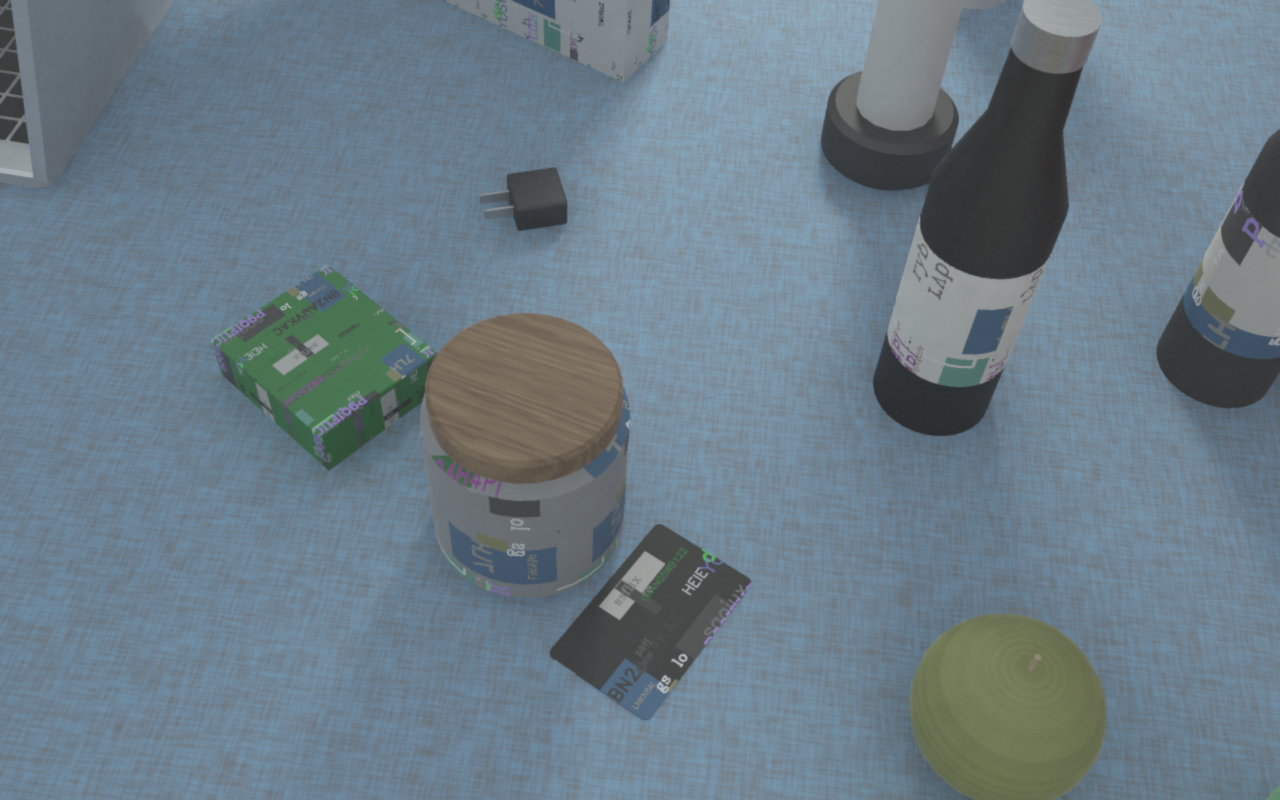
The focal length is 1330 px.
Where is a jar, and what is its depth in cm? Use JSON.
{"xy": [526, 453], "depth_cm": 52.4}
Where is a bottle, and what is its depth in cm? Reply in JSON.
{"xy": [986, 231], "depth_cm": 56.1}
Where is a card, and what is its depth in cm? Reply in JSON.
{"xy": [650, 621], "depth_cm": 59.7}
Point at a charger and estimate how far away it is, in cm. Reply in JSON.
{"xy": [530, 200], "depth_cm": 73.5}
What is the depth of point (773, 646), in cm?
59.3
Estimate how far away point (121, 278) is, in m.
0.711
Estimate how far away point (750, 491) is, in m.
0.644
